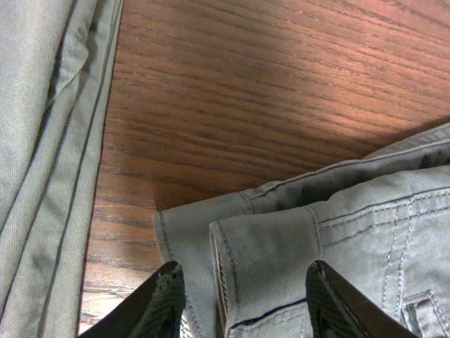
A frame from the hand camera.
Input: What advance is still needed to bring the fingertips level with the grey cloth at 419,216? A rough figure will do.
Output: approximately 2 inches
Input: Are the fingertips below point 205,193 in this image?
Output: yes
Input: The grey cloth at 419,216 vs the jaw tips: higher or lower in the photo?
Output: higher
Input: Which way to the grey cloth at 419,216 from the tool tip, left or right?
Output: right
